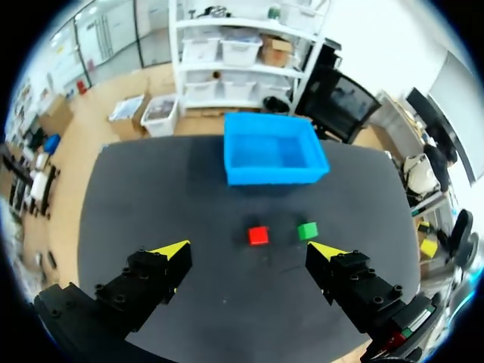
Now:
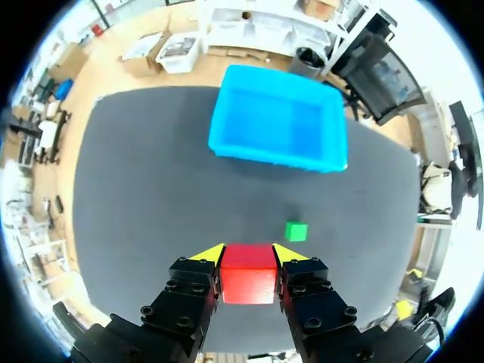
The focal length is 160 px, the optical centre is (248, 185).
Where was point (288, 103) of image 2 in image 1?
[272, 138]
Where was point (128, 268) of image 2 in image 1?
hidden
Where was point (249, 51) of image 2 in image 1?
[221, 110]
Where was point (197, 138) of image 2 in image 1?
[207, 173]
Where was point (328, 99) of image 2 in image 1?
[301, 127]
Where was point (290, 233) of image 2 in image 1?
[304, 232]
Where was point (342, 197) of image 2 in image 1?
[335, 199]
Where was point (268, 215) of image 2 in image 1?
[281, 225]
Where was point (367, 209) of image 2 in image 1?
[360, 203]
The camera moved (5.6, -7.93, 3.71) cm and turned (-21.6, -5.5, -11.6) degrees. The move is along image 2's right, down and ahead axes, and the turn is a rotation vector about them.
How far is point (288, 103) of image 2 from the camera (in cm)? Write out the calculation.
In image 1: (272, 138)
Lens distortion: too large to triangulate
Depth ≈ 30.5 cm
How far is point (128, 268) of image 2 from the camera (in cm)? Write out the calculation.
In image 1: hidden, so can't triangulate
Depth ≈ 24.2 cm
